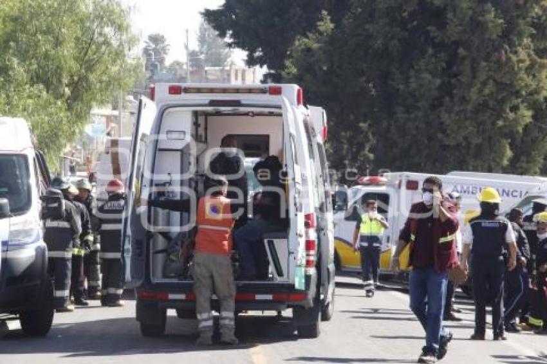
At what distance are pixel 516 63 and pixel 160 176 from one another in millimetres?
25634

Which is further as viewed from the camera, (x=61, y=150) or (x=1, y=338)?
(x=61, y=150)

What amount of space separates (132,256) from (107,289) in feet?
15.9

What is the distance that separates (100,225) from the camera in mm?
17719

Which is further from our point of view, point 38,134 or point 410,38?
point 410,38

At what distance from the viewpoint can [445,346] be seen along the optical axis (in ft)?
40.6

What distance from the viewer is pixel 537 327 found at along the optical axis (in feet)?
56.3

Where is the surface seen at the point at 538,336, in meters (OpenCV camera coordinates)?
(3.54, 2.07, 16.56)

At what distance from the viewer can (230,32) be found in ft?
158

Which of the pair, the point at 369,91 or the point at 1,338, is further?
the point at 369,91

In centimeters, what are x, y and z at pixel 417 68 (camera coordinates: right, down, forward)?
(445, -352, 3831)

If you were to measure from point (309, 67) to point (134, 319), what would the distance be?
84.5ft

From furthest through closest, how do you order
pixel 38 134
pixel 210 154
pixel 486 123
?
pixel 486 123 > pixel 38 134 > pixel 210 154

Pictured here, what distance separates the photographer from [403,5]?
127 ft

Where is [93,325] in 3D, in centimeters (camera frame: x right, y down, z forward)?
(-220, 175, 1515)

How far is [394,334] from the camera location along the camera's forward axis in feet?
49.4

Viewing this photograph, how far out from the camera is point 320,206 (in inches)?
567

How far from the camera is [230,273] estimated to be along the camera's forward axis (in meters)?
13.0

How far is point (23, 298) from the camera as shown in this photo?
43.2 ft

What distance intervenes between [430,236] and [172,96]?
3.18 m

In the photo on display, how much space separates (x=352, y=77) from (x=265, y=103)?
90.6 feet

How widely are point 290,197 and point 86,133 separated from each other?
29628 mm

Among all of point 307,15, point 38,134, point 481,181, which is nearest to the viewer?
point 481,181
